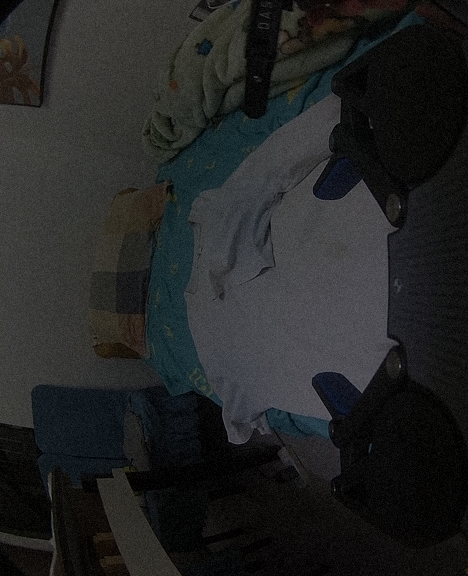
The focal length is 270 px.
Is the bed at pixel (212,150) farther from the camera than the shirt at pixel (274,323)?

Yes.

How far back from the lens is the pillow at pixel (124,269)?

1006mm.

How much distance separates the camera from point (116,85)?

826mm.

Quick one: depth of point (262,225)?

411mm.

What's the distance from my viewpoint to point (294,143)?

355mm.

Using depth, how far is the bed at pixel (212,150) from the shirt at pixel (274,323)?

579mm.

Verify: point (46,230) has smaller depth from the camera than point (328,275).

No.

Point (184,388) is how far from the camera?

770mm.

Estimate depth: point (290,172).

362mm.

